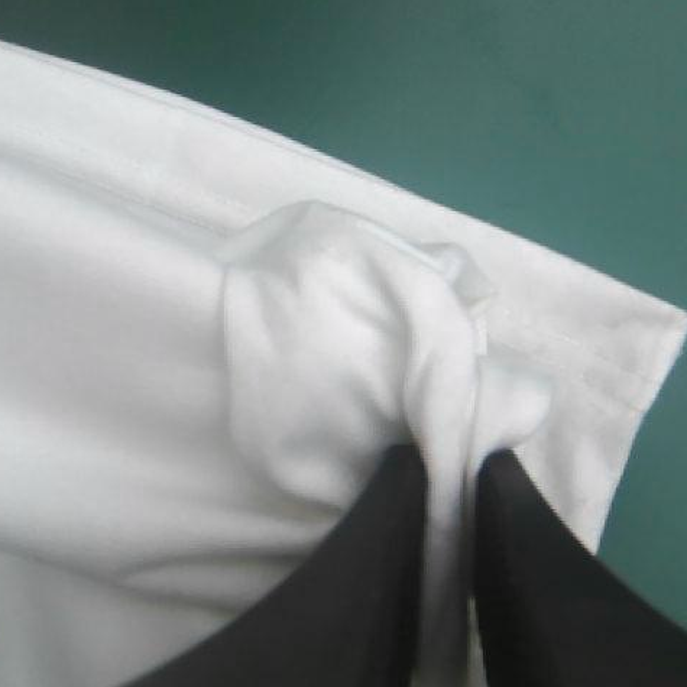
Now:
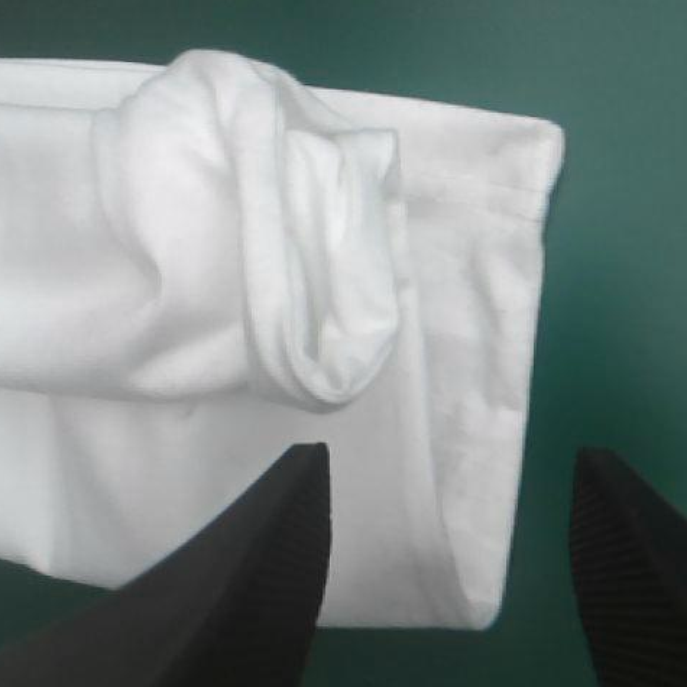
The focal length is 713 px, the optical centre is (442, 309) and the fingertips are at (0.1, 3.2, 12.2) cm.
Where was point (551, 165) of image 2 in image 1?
[672, 357]
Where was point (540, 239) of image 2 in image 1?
[636, 431]
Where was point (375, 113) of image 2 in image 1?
[492, 249]
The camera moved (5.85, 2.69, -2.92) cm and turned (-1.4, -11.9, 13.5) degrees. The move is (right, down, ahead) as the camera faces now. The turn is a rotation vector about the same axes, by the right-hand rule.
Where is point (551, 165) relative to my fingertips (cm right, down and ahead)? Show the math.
Match in image 1: (672, 357)
Lens distortion: small
Without the rotation = (672, 357) rotated by (1.4, 11.9, -13.5) degrees = (852, 265)
Shift in x = 852 - 551 = 301 px
Pixels from centre = 852 - 442 = 410 px
Depth = (focal length × move right - pixels from centre × move ahead) / shift = (713 × 5.85 - 410 × (-2.92)) / 301 = (4171.05 - (-1197.2)) / 301 = 5368.25 / 301 = 17.8 cm
Right of the camera = (x - centre x) × depth / focal length = (551 - 442) × 17.8 / 713 = 2.7 cm
Down from the camera = (y - centre y) × depth / focal length = (165 - 309) × 17.8 / 713 = -3.6 cm
Offset = (right, down, depth) - fingertips = (2.7, -3.6, 17.8) - (0.1, 3.2, 12.2) = (2.6, -6.8, 5.6) cm
Would the fingertips close on that exact spot? no
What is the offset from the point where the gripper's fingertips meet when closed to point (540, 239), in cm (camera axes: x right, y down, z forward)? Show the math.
Match in image 1: (636, 431)
Lens distortion: small
Without the rotation = (636, 431) rotated by (1.4, 11.9, -13.5) degrees = (829, 352)
Shift in x = 829 - 540 = 289 px
Pixels from centre = 829 - 442 = 387 px
Depth = (focal length × move right - pixels from centre × move ahead) / shift = (713 × 5.85 - 387 × (-2.92)) / 289 = (4171.05 - (-1130.04)) / 289 = 5301.09 / 289 = 18.3 cm
Right of the camera = (x - centre x) × depth / focal length = (540 - 442) × 18.3 / 713 = 2.5 cm
Down from the camera = (y - centre y) × depth / focal length = (239 - 309) × 18.3 / 713 = -1.8 cm
Offset = (right, down, depth) - fingertips = (2.5, -1.8, 18.3) - (0.1, 3.2, 12.2) = (2.4, -5.0, 6.1) cm
Would the fingertips close on that exact spot? no
